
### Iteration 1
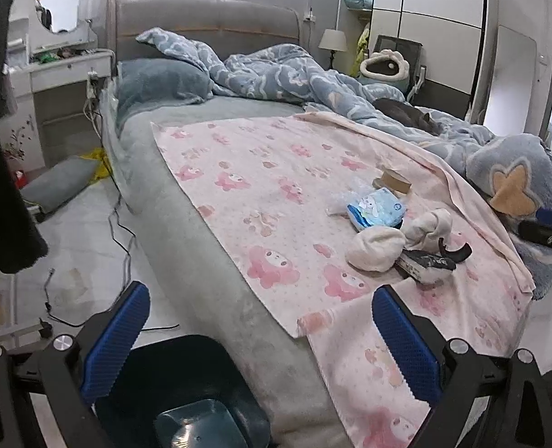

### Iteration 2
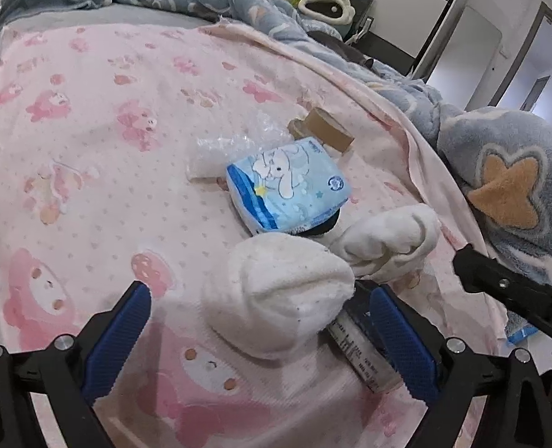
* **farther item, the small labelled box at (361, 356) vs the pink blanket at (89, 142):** The pink blanket.
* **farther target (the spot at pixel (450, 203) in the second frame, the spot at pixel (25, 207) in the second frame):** The spot at pixel (450, 203) in the second frame.
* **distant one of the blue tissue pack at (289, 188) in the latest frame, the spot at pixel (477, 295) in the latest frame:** The spot at pixel (477, 295) in the latest frame.
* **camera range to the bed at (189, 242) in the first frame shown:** 16.4 inches.
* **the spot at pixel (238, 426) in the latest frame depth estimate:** 4.0 inches.
